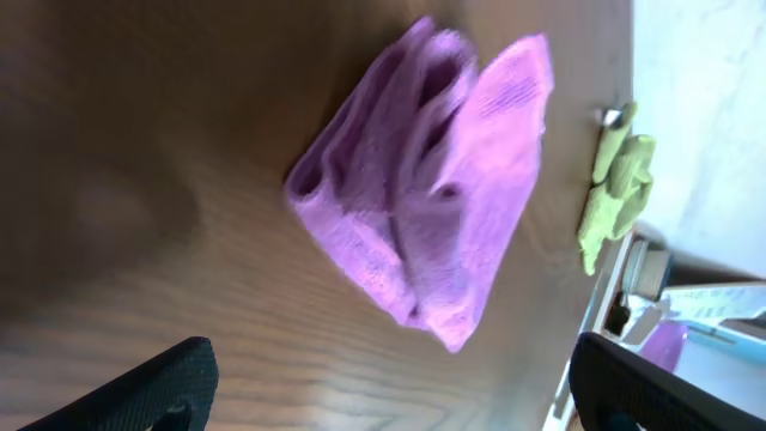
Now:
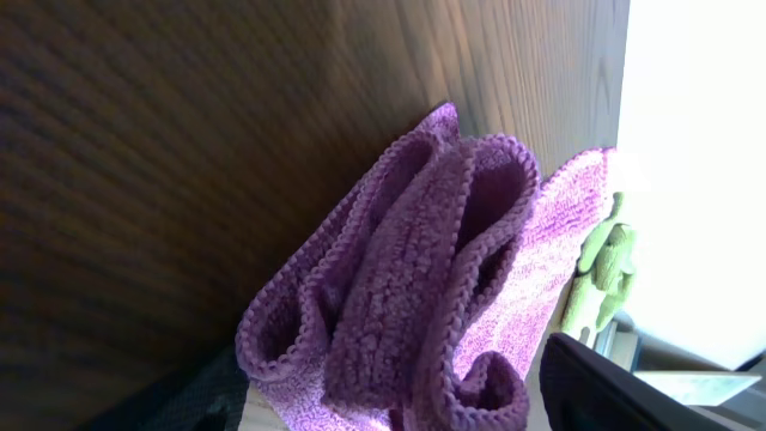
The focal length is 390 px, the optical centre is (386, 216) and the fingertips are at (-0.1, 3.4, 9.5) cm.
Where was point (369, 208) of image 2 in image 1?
[361, 98]
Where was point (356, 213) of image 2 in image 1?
[352, 103]
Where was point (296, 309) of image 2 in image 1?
[317, 166]
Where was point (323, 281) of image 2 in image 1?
[337, 151]
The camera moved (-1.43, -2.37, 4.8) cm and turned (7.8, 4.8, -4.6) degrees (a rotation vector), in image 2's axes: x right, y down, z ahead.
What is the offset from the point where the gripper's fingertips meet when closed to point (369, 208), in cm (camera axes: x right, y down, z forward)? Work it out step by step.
In image 1: (361, 98)
Lens distortion: small
With the camera's turn undone = (361, 98) rotated by (-7.8, -4.8, 4.6) degrees = (336, 150)
Disparity in y = 150 - 208 = -58 px
Pixels from centre = 150 - 216 = -66 px
Depth = (focal length * move down - pixels from centre * move ahead) / disparity = (390 * (-2.37) - (-66) * 4.8) / (-58) = (-924.3 - (-316.8)) / (-58) = -607.5 / (-58) = 10.5 cm
Right of the camera = (x - centre x) * depth / focal length = (369 - 386) * 10.5 / 390 = -0.5 cm
Down from the camera = (y - centre y) * depth / focal length = (208 - 216) * 10.5 / 390 = -0.2 cm
From the fingertips = (right, down, depth) - fingertips = (-0.5, -0.2, 10.5) - (-0.1, 3.4, 9.5) = (-0.4, -3.6, 1.0) cm
Between the fingers? no
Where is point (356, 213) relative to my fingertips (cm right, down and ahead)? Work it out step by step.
In image 1: (352, 103)
Lens distortion: small
With the camera's turn undone = (352, 103) rotated by (-7.8, -4.8, 4.6) degrees = (327, 154)
Disparity in y = 154 - 213 = -59 px
Pixels from centre = 154 - 216 = -62 px
Depth = (focal length * move down - pixels from centre * move ahead) / disparity = (390 * (-2.37) - (-62) * 4.8) / (-59) = (-924.3 - (-297.6)) / (-59) = -626.7 / (-59) = 10.6 cm
Right of the camera = (x - centre x) * depth / focal length = (356 - 386) * 10.6 / 390 = -0.8 cm
Down from the camera = (y - centre y) * depth / focal length = (213 - 216) * 10.6 / 390 = -0.1 cm
From the fingertips = (right, down, depth) - fingertips = (-0.8, -0.1, 10.6) - (-0.1, 3.4, 9.5) = (-0.7, -3.5, 1.1) cm
Between the fingers? no
